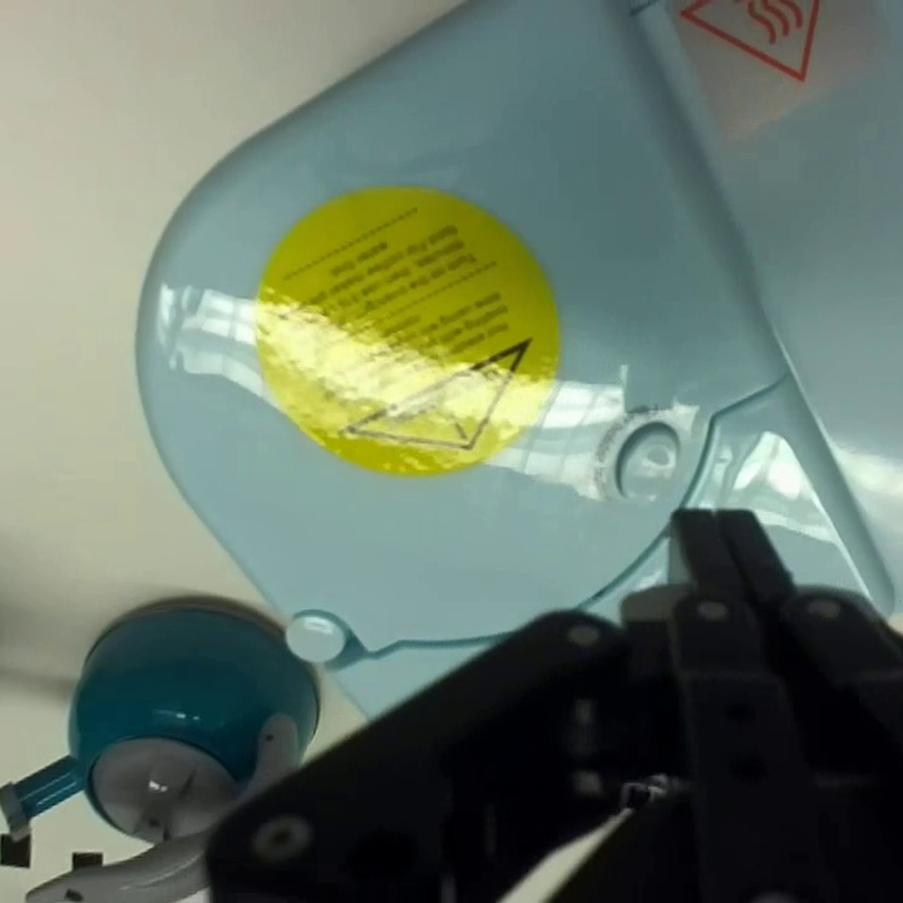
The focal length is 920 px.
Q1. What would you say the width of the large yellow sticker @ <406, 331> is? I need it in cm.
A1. around 6.4 cm

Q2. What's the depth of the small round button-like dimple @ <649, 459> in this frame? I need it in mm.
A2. around 209 mm

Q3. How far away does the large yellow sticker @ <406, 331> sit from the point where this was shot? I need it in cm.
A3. around 19.5 cm

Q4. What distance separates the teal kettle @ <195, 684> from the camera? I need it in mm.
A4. around 442 mm

